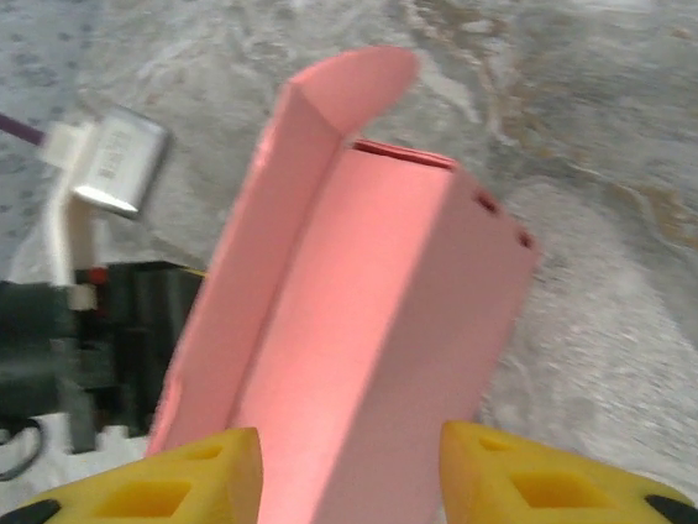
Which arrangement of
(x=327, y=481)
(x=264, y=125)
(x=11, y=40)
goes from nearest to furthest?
(x=327, y=481), (x=264, y=125), (x=11, y=40)

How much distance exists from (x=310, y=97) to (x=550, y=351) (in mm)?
147

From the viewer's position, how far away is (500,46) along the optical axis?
25.2cm

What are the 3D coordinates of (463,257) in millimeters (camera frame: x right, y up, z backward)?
(37, 1, -158)

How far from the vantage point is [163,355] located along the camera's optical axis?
185 mm

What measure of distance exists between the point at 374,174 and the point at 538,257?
0.104m

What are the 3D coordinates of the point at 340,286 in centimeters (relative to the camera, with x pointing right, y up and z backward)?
(-0.3, -0.7, -14.4)

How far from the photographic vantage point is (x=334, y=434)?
0.137 m

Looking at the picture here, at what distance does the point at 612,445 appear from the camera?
18.4cm

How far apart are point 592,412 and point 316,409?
0.387 feet

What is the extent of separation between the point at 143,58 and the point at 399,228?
458mm

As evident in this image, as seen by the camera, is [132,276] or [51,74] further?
[51,74]

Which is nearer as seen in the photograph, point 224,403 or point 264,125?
point 224,403

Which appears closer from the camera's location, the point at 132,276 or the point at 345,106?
the point at 345,106

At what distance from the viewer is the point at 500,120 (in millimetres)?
242

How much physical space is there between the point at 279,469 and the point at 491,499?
90mm

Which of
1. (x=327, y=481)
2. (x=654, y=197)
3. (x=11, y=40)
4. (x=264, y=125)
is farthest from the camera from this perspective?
(x=11, y=40)

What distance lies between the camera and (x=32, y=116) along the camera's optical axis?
1.923 ft

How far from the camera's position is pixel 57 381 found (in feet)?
0.604

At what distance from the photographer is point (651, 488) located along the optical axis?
65mm

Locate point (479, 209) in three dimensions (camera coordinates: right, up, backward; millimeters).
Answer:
(42, 17, -156)

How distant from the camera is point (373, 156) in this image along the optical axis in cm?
14.7

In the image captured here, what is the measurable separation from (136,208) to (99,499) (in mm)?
149
